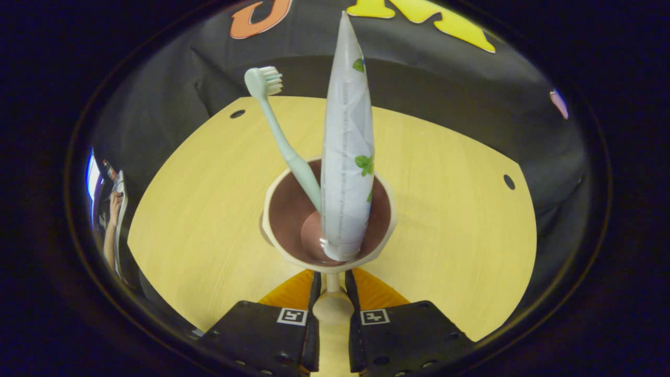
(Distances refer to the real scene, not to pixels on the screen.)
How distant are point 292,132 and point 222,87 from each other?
49.3 cm

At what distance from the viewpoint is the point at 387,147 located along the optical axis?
269mm

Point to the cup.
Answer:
(313, 234)

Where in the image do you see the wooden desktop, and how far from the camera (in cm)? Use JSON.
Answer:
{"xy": [198, 209], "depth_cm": 19.8}

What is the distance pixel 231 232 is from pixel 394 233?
8.24 inches

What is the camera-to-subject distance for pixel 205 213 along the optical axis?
0.642ft

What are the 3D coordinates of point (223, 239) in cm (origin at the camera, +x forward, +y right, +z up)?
(17.8, -15.2, -6.9)

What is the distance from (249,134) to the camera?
287 millimetres

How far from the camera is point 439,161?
254 millimetres

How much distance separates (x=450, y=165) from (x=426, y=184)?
0.09m

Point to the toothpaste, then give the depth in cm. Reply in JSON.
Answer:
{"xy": [348, 152], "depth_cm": 6.8}

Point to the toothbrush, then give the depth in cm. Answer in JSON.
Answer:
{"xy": [282, 141], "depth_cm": 8.8}

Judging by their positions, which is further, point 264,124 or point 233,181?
point 264,124

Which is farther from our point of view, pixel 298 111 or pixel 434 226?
pixel 298 111

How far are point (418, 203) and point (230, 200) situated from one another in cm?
26.8

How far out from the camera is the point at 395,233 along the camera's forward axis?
0.19 metres

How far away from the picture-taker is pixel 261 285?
0.15 meters

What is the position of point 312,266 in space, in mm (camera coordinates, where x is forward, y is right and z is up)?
(78, -13, -43)

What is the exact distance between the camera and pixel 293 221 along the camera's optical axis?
0.12 meters

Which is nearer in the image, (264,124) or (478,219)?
(478,219)

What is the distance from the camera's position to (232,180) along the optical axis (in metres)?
0.23
